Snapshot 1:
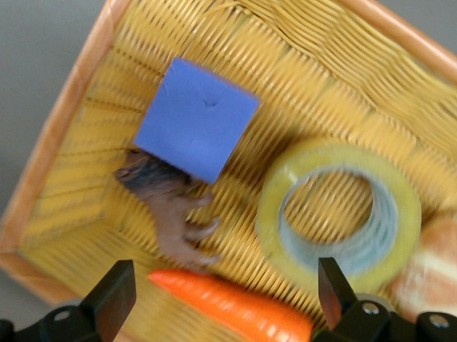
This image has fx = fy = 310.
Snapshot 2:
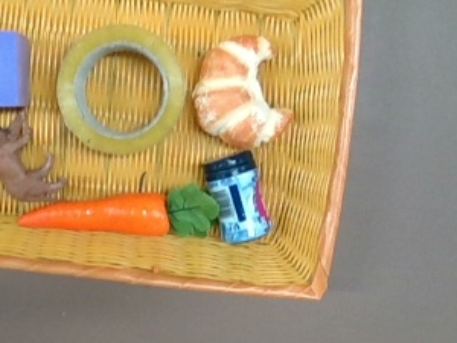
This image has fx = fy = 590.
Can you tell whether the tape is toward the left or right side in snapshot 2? left
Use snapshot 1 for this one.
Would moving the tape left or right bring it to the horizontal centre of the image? left
